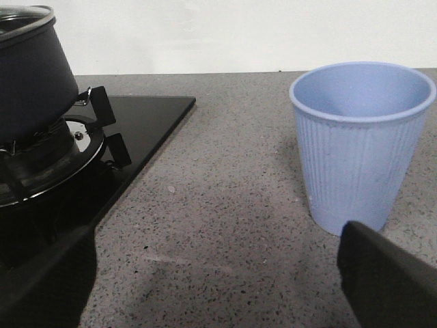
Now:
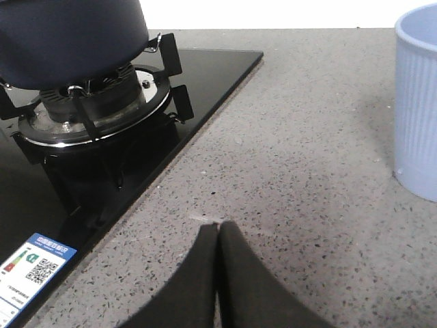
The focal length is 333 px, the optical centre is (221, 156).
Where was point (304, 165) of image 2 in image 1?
[232, 210]
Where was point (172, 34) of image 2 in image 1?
[102, 86]
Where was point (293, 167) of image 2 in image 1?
[222, 212]
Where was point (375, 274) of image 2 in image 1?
[293, 315]
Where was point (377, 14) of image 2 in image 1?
[294, 59]
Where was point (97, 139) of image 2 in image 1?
[25, 198]
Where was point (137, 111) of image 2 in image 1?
[69, 164]
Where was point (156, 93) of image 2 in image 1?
[90, 144]
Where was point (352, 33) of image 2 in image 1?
[275, 76]
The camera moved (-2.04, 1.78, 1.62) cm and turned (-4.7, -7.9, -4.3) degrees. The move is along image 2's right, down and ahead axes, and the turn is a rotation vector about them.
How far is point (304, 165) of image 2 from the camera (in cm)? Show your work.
Same point in image 1: (232, 210)
Lens distortion: small
Corrected for the turn = (232, 210) rotated by (4.7, 7.9, 4.3) degrees = (275, 185)
Shift in x = 275 - 304 = -29 px
Pixels from centre = 275 - 221 = 54 px
Depth = (focal length × move right - pixels from centre × move ahead) / shift = (333 × (-2.04) - 54 × 1.62) / (-29) = (-679.32 - 87.48) / (-29) = -766.8 / (-29) = 26.4 cm
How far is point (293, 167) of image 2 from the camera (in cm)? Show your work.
Same point in image 1: (222, 212)
Lens distortion: small
Corrected for the turn = (222, 212) rotated by (4.7, 7.9, 4.3) degrees = (265, 186)
Shift in x = 265 - 293 = -28 px
Pixels from centre = 265 - 221 = 44 px
Depth = (focal length × move right - pixels from centre × move ahead) / shift = (333 × (-2.04) - 44 × 1.62) / (-28) = (-679.32 - 71.28) / (-28) = -750.6 / (-28) = 26.8 cm
